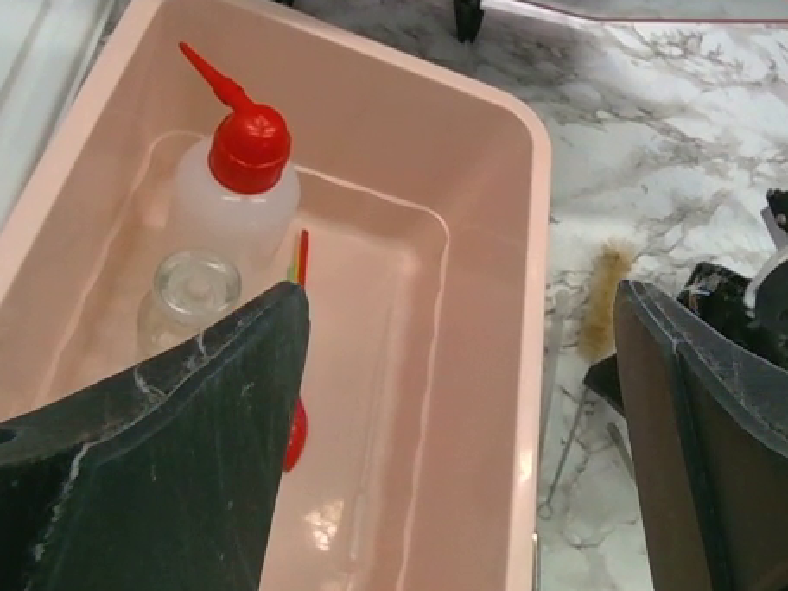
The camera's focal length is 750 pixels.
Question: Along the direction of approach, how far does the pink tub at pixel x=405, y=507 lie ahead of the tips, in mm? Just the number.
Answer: 47

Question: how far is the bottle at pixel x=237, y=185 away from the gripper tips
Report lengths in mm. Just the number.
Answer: 220

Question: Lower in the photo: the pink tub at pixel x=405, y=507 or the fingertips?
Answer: the pink tub at pixel x=405, y=507

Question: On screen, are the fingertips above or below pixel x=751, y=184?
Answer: below

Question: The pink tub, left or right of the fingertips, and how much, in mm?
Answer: left by 42

